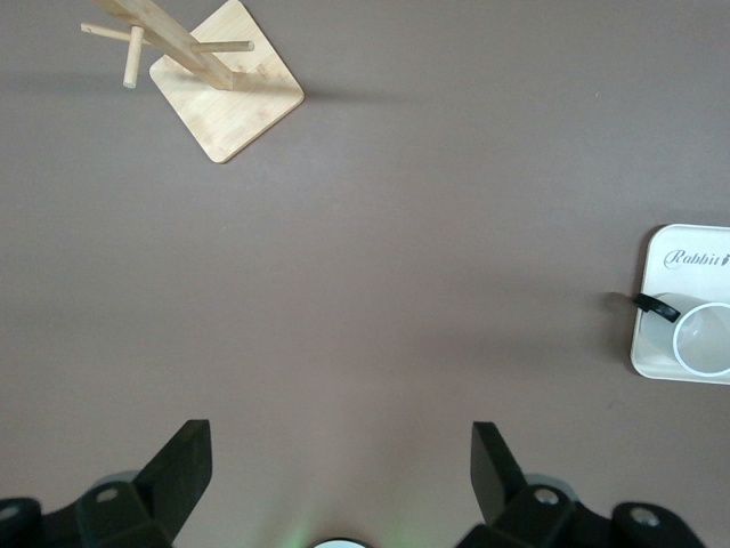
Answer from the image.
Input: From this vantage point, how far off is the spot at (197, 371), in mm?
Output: Maybe 678 mm.
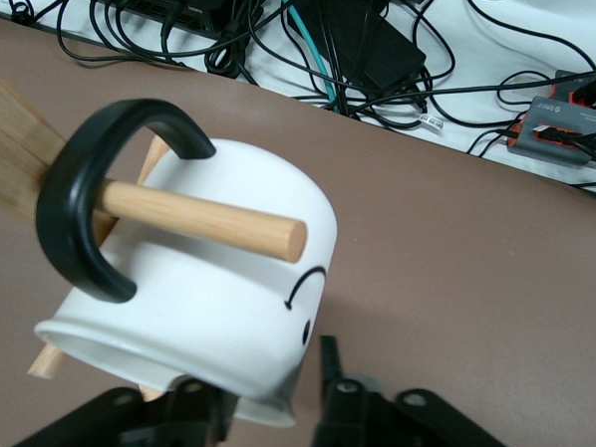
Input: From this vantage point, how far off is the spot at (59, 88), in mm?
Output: Maybe 479 mm.
